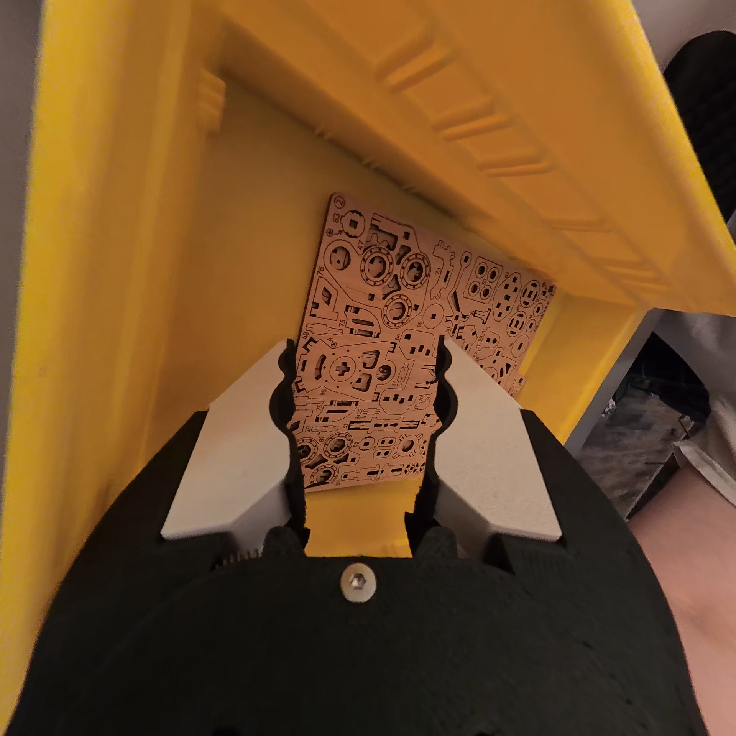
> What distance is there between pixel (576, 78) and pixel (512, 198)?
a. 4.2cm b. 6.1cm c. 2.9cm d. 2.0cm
b.
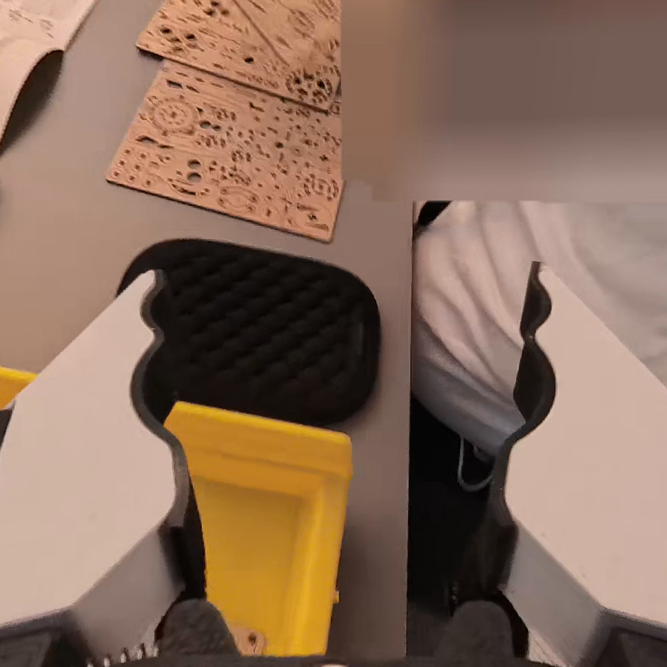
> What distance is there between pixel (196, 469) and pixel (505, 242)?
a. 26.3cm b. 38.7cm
a.
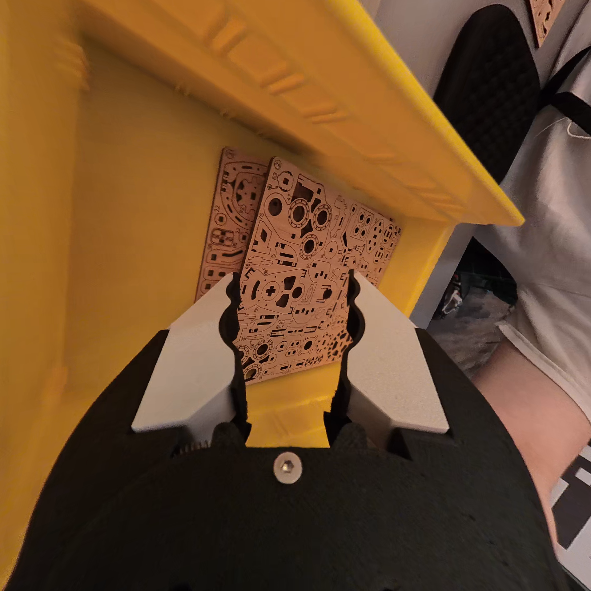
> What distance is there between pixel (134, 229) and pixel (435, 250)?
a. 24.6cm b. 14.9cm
a.
